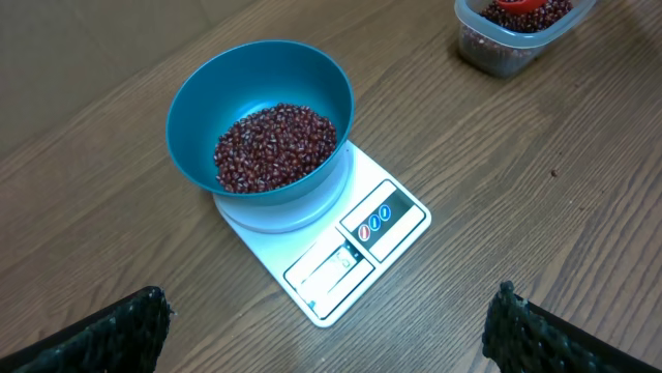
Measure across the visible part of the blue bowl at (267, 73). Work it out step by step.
Actual size ~ 16.0 cm
Edge pixels: (179, 90), (340, 147)
Size in the image = sqrt((340 - 179)**2 + (147 - 90)**2) = 171 px
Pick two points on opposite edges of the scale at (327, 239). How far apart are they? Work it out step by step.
Actual size ~ 15.0 cm
Edge pixels: (266, 267), (372, 161)
Size in the image = sqrt((372 - 266)**2 + (267 - 161)**2) = 150 px
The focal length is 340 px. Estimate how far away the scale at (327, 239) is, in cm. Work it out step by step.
Distance = focal length * actual size / size in the image = 340 * 15.0 / 150 = 34.0 cm
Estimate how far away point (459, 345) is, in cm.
28.9
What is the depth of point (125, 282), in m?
0.342
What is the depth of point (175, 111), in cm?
30.3
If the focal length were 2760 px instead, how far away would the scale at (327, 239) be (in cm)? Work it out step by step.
Distance = focal length * actual size / size in the image = 2760 * 15.0 / 150 = 276.0 cm
